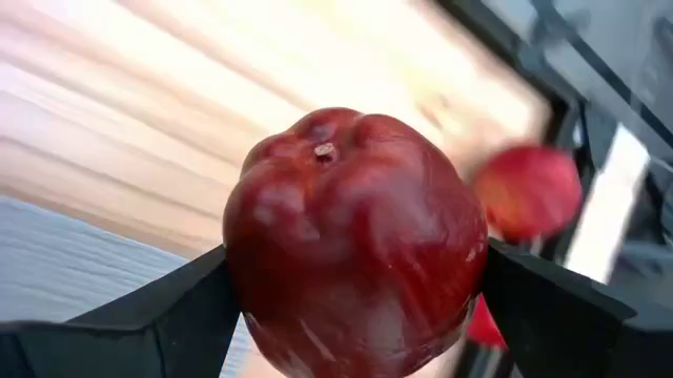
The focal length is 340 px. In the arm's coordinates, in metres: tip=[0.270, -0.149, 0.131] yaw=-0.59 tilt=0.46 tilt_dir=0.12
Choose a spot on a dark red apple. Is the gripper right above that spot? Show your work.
Dark red apple: at (352, 236)
Going straight down, the gripper lands at: (368, 249)
Gap right in the picture ≈ -0.019 m
Gap up in the picture ≈ 0.011 m
Picture right, in the arm's axes = (cos(yaw), sin(yaw)) = (cos(-0.59), sin(-0.59)) = (0.831, -0.556)
Picture up, in the arm's axes = (-sin(yaw), cos(yaw)) = (0.556, 0.831)
Move = gap right · picture right + gap up · picture up = -0.019 · (0.831, -0.556) + 0.011 · (0.556, 0.831) = (-0.010, 0.020) m
Target = tip + move = (0.270, -0.149) + (-0.010, 0.020) = (0.260, -0.129) m
Distance to move = √((-0.010)² + 0.020²) = 0.022 m
Lined up (within 0.02 m)? 0.022 ≥ 0.02, so no
